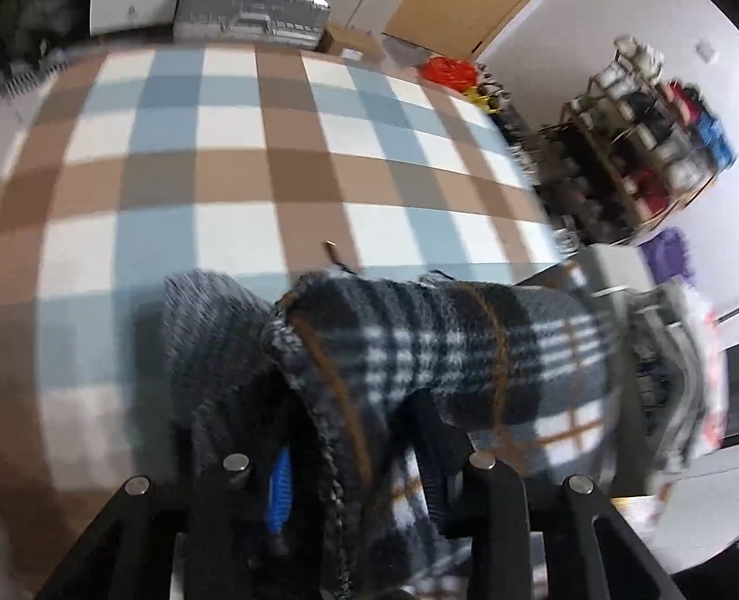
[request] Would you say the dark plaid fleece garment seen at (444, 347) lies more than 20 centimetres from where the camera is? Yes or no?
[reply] no
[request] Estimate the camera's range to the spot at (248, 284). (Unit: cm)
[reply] approximately 22.3 centimetres
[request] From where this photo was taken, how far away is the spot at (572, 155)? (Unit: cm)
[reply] approximately 120.0 centimetres
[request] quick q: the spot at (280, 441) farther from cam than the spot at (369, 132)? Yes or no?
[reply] no
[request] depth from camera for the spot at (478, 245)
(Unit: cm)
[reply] approximately 35.4 centimetres
